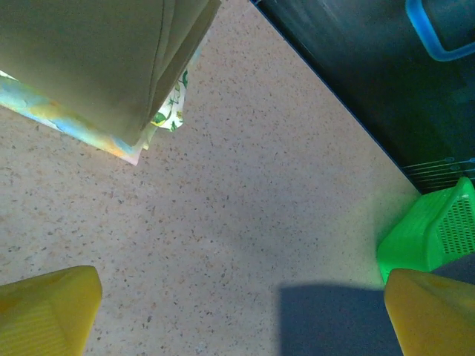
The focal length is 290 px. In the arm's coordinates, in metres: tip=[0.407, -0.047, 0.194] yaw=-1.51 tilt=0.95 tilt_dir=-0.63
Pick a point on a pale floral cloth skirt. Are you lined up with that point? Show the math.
Pale floral cloth skirt: at (167, 107)
Spot straight below the gripper: (89, 255)
Gap right in the image ≈ 0.035 m
Gap up in the image ≈ 0.120 m
Image right, in the arm's axes = (cos(yaw), sin(yaw)) = (cos(-1.51), sin(-1.51)) = (0.061, -0.998)
Image up, in the arm's axes = (-sin(yaw), cos(yaw)) = (0.998, 0.061)
Move = gap right × image right + gap up × image up = 0.035 × (0.061, -0.998) + 0.120 × (0.998, 0.061) = (0.122, -0.028) m
New position = tip + move = (0.407, -0.047) + (0.122, -0.028) = (0.529, -0.075) m
Length of the move = √(0.122² + (-0.028)²) = 0.125 m
Lined up (within 0.02 m)? 0.125 ≥ 0.02, so no
